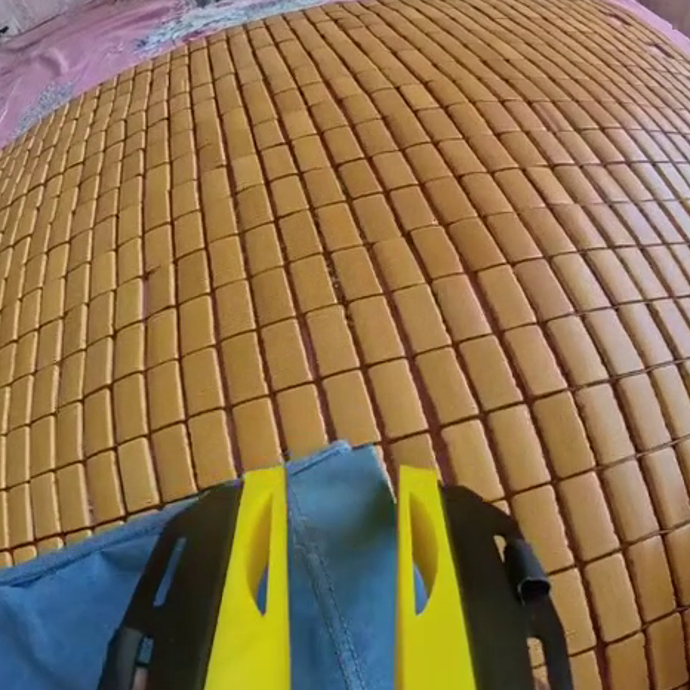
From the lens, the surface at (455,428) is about 17 cm away.
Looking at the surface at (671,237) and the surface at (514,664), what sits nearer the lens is the surface at (514,664).
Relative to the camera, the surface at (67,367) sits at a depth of 22 cm.
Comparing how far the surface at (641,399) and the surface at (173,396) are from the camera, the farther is the surface at (173,396).
